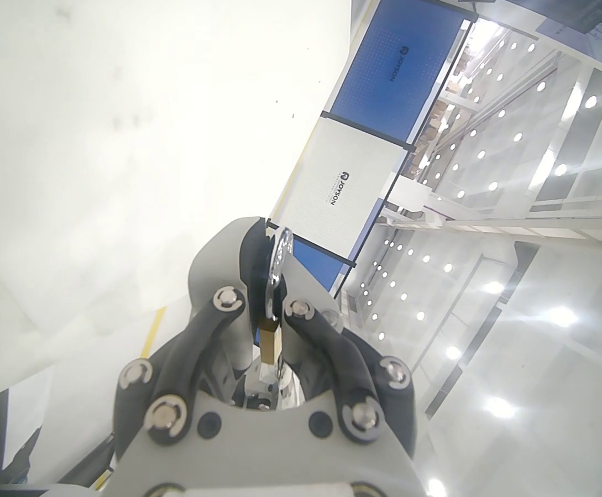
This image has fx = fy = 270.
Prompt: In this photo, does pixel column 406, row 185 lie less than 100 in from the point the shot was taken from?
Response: no

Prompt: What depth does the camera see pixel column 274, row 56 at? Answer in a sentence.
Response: The distance from the camera to pixel column 274, row 56 is 12.5 in.

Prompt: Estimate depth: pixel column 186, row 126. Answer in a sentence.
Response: Pixel column 186, row 126 appears at a camera distance of 9.0 in.

